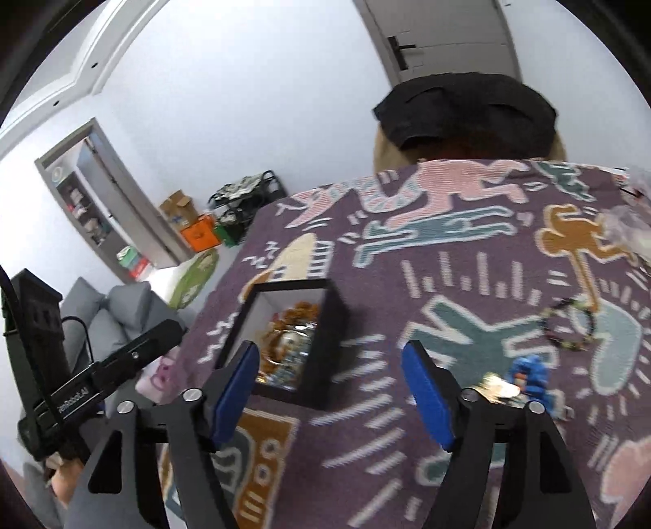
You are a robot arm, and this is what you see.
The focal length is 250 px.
Along the viewing direction, how far away is the point at [164, 145]? approx. 168.2 centimetres
Can you estimate how far the point at [216, 300] is from the box at [327, 325]? approx. 24.3 centimetres
How far would I have to move to get from the point at [160, 183] to the point at [396, 205] in a straight line? approx. 263.9 centimetres
how much deeper in the frame is the point at [216, 300] than the point at [523, 357] approx. 22.0 centimetres
what is distance of the box at [327, 325] to the camera approx. 22.8 centimetres
Which of the point at [160, 183] and the point at [321, 367] is at the front, depth-wise? the point at [321, 367]
Please give distance of the point at [321, 367] from the point at [164, 145]. approx. 247.8 centimetres
Looking at this photo, what's the depth of the point at [345, 154]? approx. 159.1 centimetres
